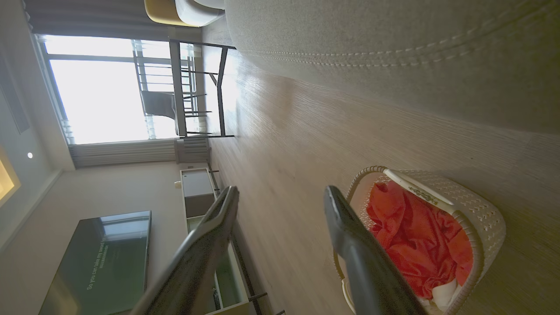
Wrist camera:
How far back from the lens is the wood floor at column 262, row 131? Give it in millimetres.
The depth is 1329 millimetres.
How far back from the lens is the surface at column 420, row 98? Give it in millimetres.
The depth is 162 millimetres.
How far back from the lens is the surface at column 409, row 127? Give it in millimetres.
The depth is 460 millimetres.
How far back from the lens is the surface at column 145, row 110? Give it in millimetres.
The depth is 3456 millimetres.
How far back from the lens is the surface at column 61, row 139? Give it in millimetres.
The depth is 3381 millimetres.
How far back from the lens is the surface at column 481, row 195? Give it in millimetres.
The depth is 353 millimetres.
